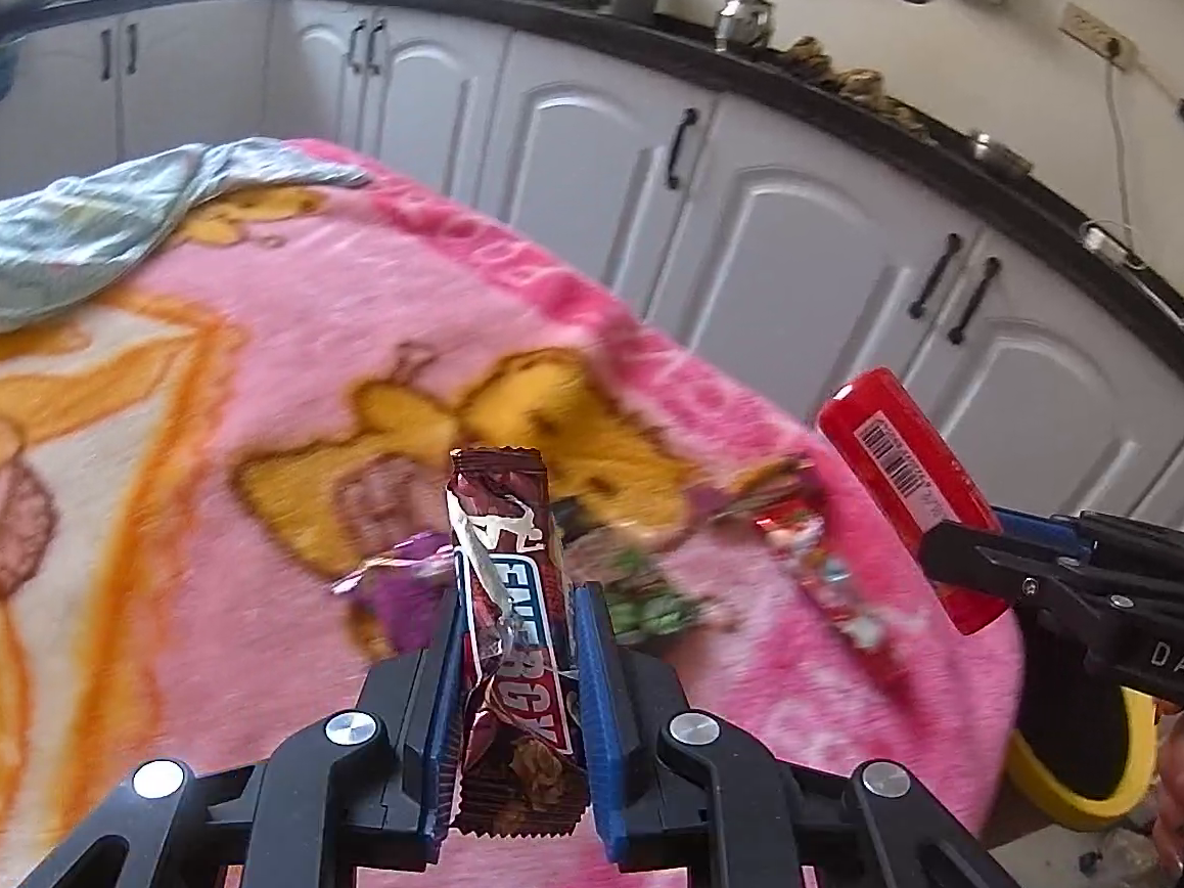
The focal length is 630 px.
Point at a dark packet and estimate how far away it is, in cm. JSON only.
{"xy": [522, 769], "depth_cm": 9.4}
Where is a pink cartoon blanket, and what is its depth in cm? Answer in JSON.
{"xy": [51, 557], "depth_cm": 20.3}
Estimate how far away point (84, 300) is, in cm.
32.8
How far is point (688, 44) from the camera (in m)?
0.707
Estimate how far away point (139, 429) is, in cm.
26.4
